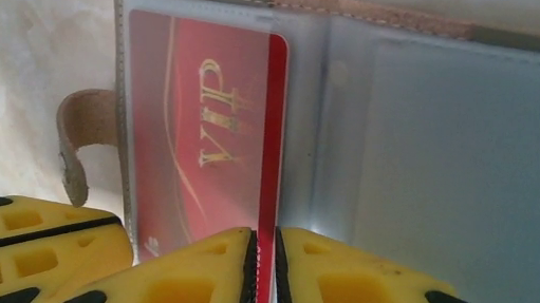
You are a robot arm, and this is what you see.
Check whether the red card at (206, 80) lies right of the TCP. no
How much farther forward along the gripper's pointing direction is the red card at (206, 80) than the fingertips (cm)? 2.7cm
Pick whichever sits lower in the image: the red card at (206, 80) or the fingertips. the fingertips
